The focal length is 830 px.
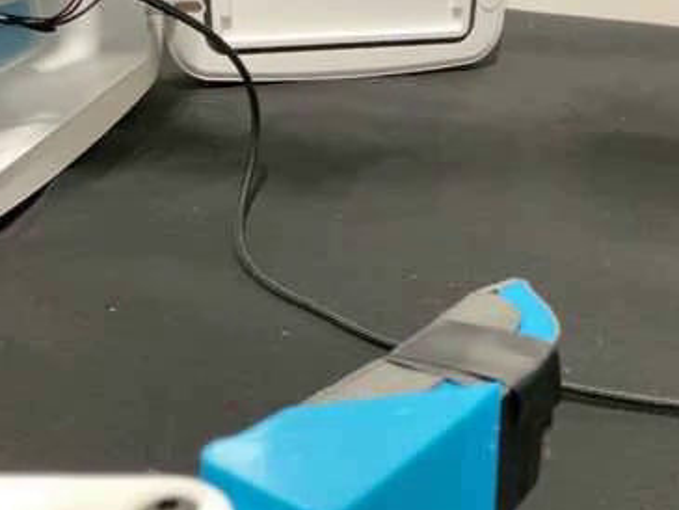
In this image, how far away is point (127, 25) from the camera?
584 millimetres

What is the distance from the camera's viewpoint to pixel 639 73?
2.172ft

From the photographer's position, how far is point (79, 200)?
0.458 meters

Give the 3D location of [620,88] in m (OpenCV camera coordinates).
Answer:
(0.219, -0.130, 0.631)

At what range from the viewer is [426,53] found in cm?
65.1

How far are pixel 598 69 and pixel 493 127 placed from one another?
0.166 m

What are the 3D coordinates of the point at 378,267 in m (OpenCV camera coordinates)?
(0.019, 0.006, 0.402)

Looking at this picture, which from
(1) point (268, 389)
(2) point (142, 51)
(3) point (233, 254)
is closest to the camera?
(1) point (268, 389)

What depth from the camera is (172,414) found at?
0.313 meters

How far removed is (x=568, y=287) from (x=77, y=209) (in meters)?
0.256

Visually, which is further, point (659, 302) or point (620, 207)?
point (620, 207)

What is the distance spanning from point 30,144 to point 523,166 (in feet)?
0.924

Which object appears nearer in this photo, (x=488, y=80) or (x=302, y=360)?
(x=302, y=360)

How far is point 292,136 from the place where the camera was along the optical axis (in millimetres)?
540

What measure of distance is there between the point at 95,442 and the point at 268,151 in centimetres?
25.7

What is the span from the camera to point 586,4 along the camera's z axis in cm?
78.4

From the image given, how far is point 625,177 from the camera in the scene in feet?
1.621

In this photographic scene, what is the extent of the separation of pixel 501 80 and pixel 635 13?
0.732ft

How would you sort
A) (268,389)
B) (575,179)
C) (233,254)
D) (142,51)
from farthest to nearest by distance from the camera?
(142,51) > (575,179) > (233,254) > (268,389)

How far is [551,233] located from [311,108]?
8.76 inches

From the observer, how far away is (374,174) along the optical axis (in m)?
0.494

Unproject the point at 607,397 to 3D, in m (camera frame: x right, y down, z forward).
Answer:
(0.104, 0.055, 0.320)
